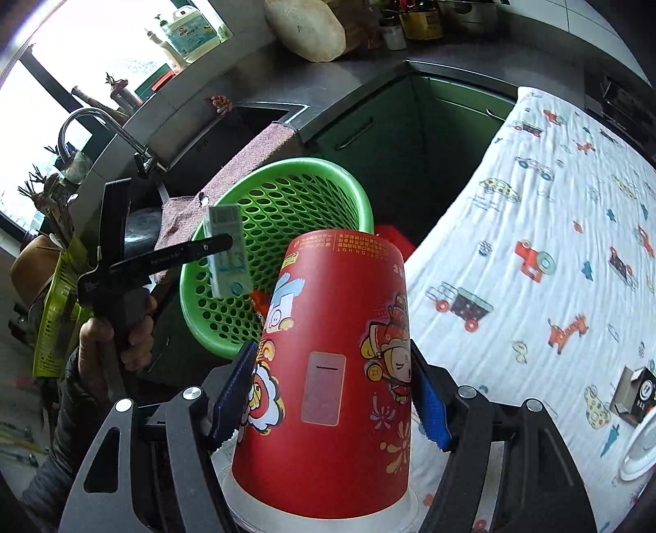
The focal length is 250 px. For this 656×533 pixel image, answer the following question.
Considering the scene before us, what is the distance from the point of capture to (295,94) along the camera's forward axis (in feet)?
1.64

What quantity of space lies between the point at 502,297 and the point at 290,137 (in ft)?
1.36

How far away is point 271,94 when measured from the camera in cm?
55.8

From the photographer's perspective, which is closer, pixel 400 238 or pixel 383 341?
pixel 383 341

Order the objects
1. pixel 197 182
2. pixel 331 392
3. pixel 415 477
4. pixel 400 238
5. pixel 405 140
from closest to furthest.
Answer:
1. pixel 331 392
2. pixel 415 477
3. pixel 400 238
4. pixel 405 140
5. pixel 197 182

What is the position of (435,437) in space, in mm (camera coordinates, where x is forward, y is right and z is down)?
(66, 36, 52)

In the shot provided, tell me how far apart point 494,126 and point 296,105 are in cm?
46.4

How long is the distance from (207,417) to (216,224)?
0.24 m

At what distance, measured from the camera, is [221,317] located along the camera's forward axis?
0.33 meters

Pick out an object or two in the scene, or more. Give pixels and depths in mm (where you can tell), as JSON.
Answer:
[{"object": "printed cloth", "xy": [553, 253]}, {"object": "red paper cup", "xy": [339, 368], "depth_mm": 74}, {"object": "white lid", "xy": [643, 446]}, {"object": "small black box", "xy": [635, 393]}, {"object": "carton", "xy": [227, 249], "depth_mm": 261}]

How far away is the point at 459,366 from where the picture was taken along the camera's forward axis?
0.551 ft

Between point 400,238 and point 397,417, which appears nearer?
point 397,417

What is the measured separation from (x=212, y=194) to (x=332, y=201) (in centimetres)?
23.7

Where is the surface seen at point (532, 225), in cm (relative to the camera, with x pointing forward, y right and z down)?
(18.1, 19.9, -5.2)

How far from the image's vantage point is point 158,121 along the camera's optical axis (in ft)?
1.84

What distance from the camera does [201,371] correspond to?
587 mm

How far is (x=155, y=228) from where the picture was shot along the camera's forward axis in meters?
0.53

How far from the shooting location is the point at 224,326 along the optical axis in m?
0.32
